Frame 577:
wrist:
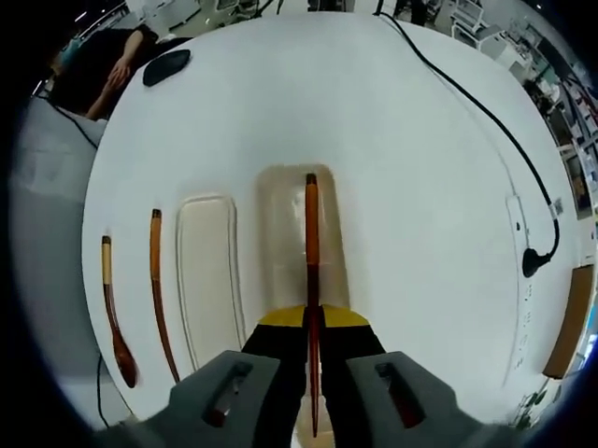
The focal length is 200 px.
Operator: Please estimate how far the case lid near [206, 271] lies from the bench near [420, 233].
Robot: 0.166 m
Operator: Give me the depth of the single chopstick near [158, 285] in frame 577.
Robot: 0.128 m
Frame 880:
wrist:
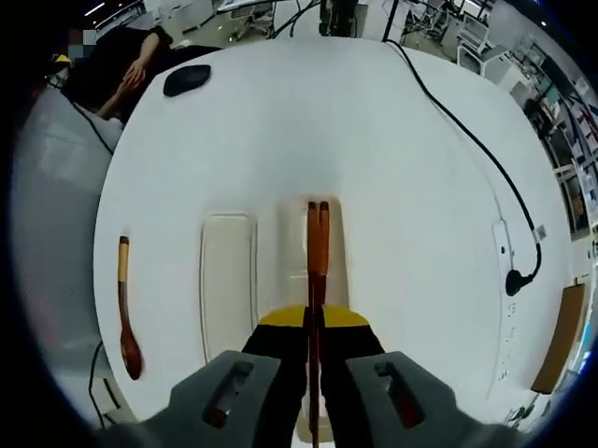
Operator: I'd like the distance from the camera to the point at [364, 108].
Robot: 0.220 m
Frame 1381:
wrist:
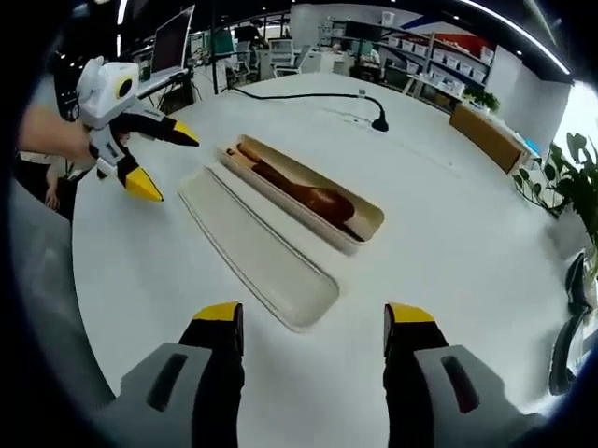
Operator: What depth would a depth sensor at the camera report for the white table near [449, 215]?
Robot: 0.226 m
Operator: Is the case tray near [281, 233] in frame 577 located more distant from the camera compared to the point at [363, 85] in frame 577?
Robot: no
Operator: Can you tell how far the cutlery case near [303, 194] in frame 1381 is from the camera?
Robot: 0.199 m
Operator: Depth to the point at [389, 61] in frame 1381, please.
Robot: 3.861 m
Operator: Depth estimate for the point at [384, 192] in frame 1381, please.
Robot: 0.240 m
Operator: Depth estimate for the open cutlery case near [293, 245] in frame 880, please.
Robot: 0.167 m
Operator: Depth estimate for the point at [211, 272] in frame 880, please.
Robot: 0.159 m
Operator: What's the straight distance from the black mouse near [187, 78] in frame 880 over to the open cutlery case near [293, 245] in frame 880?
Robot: 0.326 m
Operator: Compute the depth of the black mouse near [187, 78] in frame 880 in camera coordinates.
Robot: 0.223 m
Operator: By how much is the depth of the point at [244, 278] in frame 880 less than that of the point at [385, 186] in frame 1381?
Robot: 0.091 m
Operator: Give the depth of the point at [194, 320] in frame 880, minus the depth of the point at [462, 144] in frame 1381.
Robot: -0.273 m
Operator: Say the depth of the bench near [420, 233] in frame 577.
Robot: 0.137 m
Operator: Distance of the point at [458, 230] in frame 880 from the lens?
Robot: 0.174 m
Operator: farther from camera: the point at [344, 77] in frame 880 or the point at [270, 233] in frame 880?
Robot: the point at [344, 77] in frame 880
